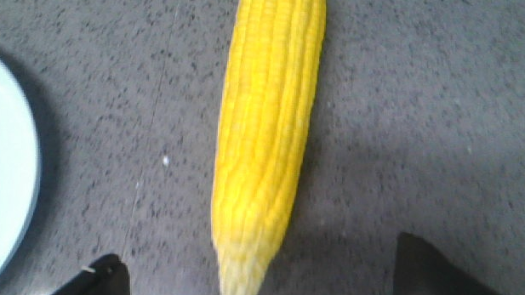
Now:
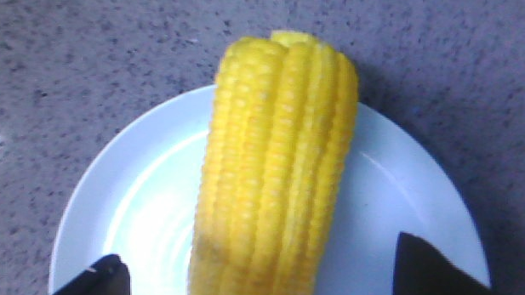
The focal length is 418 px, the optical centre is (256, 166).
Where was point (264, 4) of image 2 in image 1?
out of view
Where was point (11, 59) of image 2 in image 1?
out of view
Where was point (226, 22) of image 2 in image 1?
out of view
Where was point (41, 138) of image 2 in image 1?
out of view
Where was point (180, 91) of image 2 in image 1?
out of view
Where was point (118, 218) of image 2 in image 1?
out of view
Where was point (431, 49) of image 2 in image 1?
out of view
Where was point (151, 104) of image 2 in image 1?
out of view
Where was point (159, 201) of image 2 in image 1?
out of view
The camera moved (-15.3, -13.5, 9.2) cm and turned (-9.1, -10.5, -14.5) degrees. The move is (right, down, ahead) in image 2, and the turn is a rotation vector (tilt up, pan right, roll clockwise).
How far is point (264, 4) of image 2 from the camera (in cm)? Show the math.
Match in image 1: out of view, so can't triangulate
Depth ~ 20.1 cm
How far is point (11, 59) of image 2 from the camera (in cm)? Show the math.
Match in image 1: out of view, so can't triangulate
Depth ~ 22.2 cm
